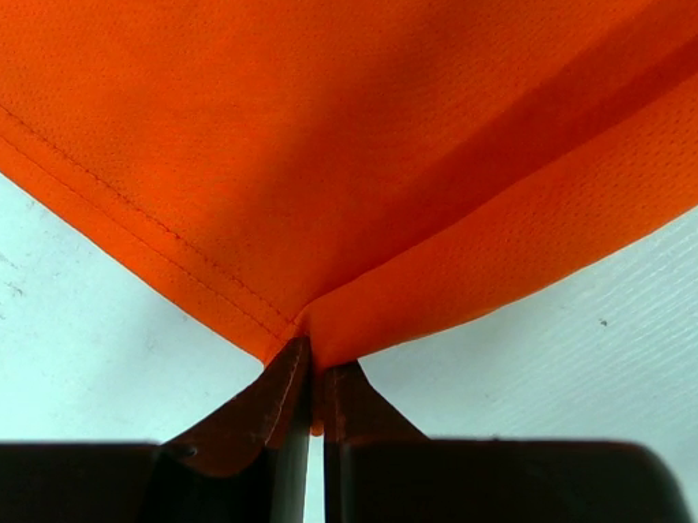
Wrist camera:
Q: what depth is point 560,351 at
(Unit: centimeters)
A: 14.9 centimeters
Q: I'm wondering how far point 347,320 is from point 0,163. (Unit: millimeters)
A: 97 millimeters
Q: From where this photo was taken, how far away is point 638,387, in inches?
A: 6.0 inches
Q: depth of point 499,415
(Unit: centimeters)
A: 16.2 centimeters
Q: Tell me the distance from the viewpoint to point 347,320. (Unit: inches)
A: 5.3 inches
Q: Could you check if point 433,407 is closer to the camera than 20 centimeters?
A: yes
